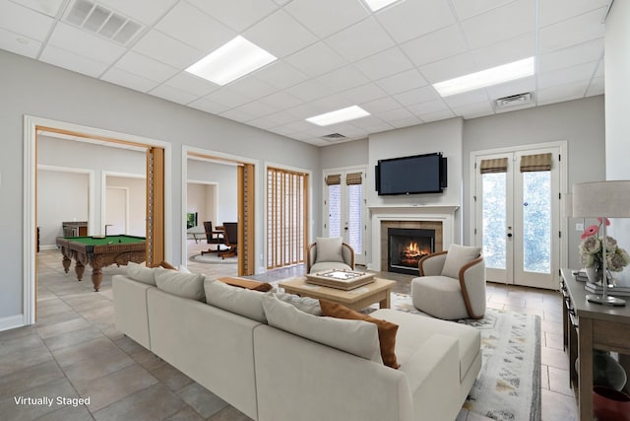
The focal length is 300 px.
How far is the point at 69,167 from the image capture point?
812 centimetres

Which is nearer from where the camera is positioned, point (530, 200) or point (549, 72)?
point (549, 72)

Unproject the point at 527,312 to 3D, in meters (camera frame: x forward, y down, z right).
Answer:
(3.81, 1.31, 2.73)

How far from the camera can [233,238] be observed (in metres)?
8.32

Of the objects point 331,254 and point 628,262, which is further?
point 331,254

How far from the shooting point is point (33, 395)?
2.07 m

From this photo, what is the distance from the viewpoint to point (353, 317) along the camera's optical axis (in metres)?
1.48

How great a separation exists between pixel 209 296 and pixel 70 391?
1.25m

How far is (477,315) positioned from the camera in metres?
3.47

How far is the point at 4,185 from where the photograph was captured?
10.8 feet

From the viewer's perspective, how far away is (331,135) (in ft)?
22.4

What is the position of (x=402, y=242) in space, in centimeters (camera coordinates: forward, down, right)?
(640, 68, 189)

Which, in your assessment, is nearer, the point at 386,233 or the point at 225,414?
the point at 225,414

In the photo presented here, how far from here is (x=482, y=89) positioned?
4336mm

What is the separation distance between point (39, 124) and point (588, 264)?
5.54m

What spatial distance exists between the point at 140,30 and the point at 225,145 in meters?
2.67

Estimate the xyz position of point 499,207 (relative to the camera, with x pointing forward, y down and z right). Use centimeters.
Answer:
(533, -5, 333)

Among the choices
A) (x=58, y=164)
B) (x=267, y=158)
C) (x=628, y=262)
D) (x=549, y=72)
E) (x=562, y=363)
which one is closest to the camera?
(x=628, y=262)

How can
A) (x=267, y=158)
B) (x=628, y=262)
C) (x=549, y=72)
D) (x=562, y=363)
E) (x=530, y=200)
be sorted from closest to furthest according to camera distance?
(x=628, y=262) → (x=562, y=363) → (x=549, y=72) → (x=530, y=200) → (x=267, y=158)

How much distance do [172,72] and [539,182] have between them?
590 cm

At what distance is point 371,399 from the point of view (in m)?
1.17

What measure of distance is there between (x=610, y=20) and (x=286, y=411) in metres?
4.00

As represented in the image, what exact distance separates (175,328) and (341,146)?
616cm
